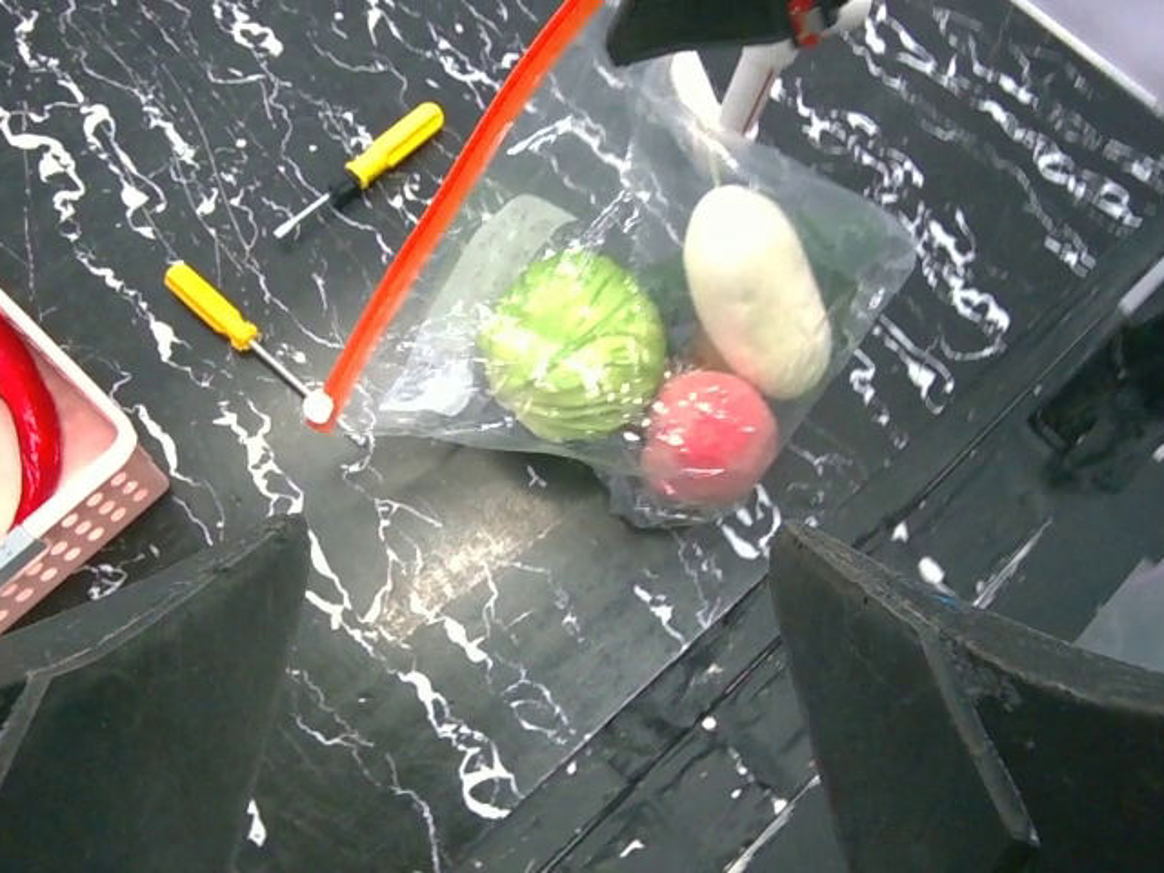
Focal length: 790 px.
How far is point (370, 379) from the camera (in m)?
0.45
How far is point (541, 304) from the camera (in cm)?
41.4
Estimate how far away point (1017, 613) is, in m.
0.47
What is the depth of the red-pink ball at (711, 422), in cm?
42.2
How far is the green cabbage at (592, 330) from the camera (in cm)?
41.7
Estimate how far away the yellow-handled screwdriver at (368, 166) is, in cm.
55.5
